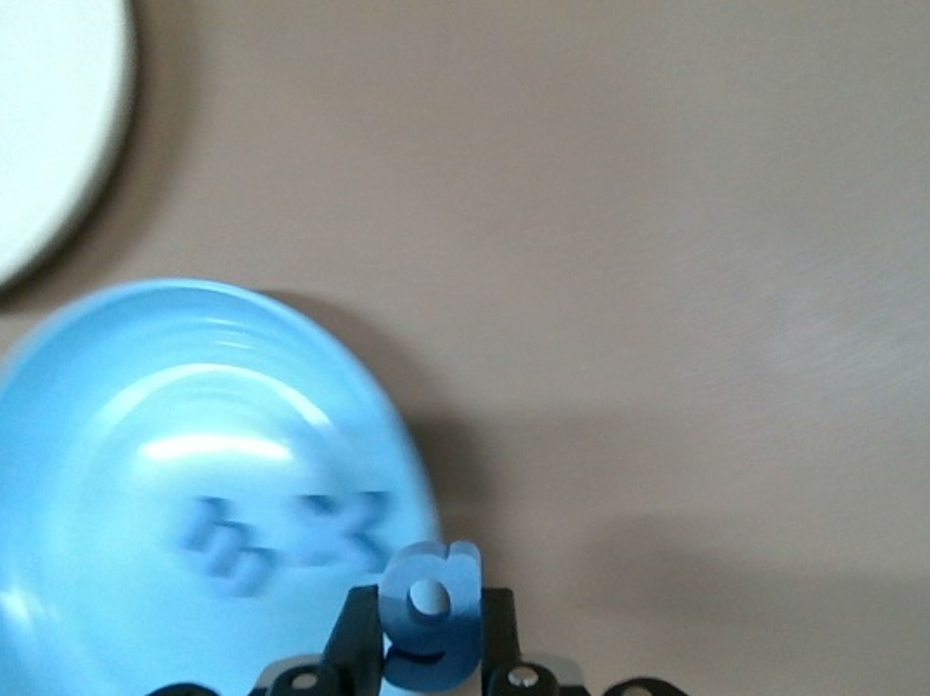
Measured side to side, is the blue curled letter at <433, 636> larger than 0.01 m?
1: Yes 2: No
1
If you measured the blue curled letter at <433, 636> with a tape, what would you get along its longest side?
1: 0.052 m 2: 0.018 m 3: 0.030 m
3
What's the spatial distance between the blue plate at <180, 471> and the blue curled letter at <433, 636>?
1: 0.086 m 2: 0.150 m 3: 0.028 m 4: 0.049 m
2
Tell which is farther away: the blue curled letter at <433, 636> or the blue plate at <180, 471>.
1: the blue plate 2: the blue curled letter
1
